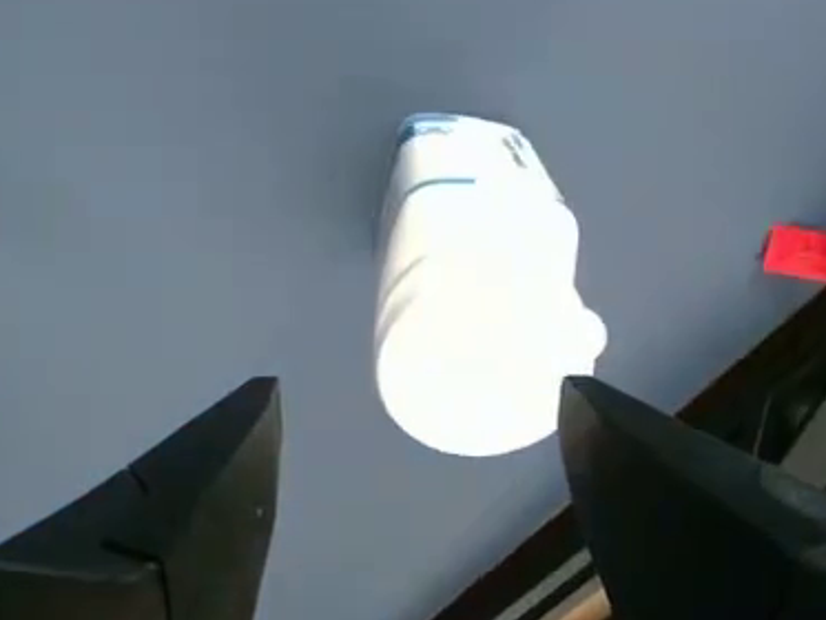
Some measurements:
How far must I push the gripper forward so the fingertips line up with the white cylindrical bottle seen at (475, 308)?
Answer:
2.4 centimeters
